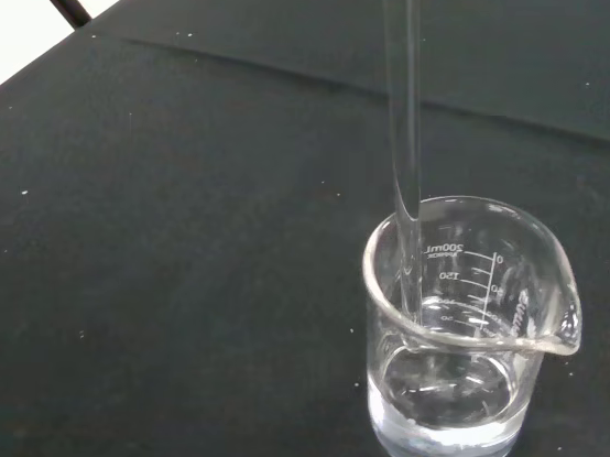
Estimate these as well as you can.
### Estimate the distance that separates the rod at pixel (402, 139) and pixel (595, 67). Use a full sentence.
The straight-line distance between the rod at pixel (402, 139) and pixel (595, 67) is 6.0 inches.

### Depth-wise, pixel (221, 250) or the rod at pixel (402, 139): which comes first? Use a full sentence.
Of pixel (221, 250) and the rod at pixel (402, 139), the lower depth value goes to pixel (221, 250).

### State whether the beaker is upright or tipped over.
The beaker is standing upright.

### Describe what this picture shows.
A clear glass beaker with white measurement markings stands on a dark surface scattered with small pale specks, with a transparent rod reaching down into it.

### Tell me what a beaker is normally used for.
It is normally used for holding, mixing and roughly measuring liquids in a laboratory.

### How much is the distance from pixel (465, 60) to pixel (29, 198)? Use a full sentence.
The actual distance between pixel (465, 60) and pixel (29, 198) is close to 12.2 inches.

### From this vantage point, how far off is pixel (595, 67)? Use a full sentence.
Seen from the camera, pixel (595, 67) lies at a depth of 18.5 inches.

